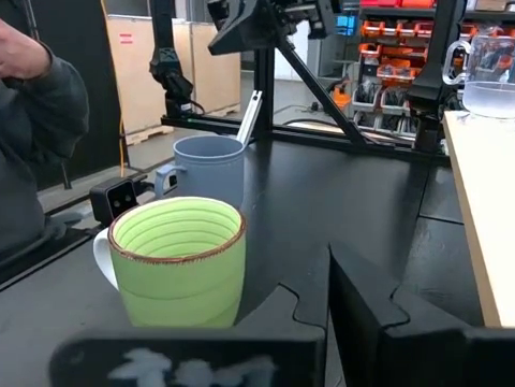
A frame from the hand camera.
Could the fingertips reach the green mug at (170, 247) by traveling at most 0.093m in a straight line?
no

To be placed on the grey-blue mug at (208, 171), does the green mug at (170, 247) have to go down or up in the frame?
up

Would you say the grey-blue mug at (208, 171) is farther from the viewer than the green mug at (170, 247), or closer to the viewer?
farther

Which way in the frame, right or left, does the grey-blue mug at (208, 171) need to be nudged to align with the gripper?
right

